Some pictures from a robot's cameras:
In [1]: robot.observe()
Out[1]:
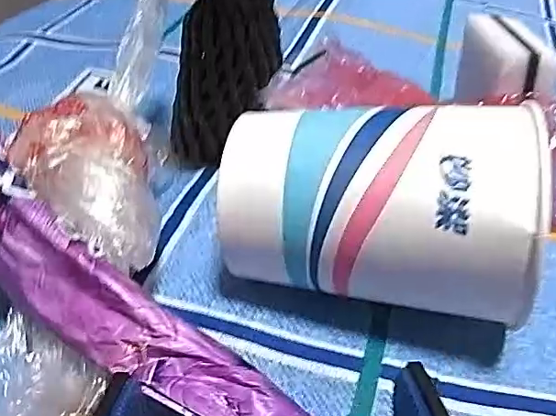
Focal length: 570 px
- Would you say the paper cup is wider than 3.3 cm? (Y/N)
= Y
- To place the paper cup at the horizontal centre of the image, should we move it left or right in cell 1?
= left
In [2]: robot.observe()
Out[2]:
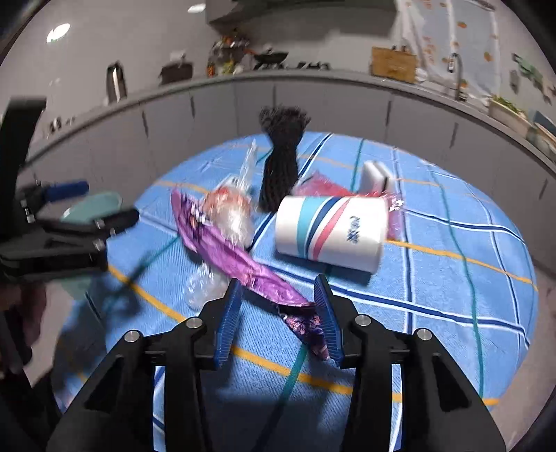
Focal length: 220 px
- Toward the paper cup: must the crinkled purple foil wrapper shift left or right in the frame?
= right
